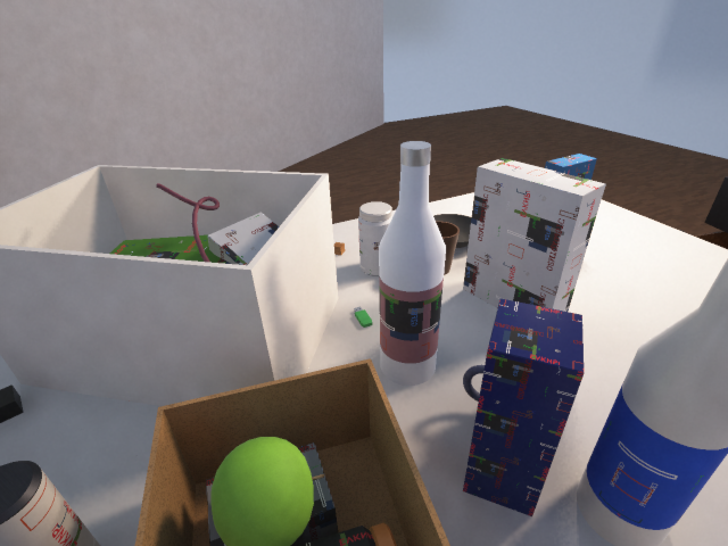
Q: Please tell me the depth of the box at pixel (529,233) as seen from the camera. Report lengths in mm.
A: 572
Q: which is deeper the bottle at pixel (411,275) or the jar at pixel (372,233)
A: jar
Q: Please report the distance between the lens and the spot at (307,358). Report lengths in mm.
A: 563
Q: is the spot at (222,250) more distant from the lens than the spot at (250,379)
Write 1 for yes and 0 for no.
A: 1
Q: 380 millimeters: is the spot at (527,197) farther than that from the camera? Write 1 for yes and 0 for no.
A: 1
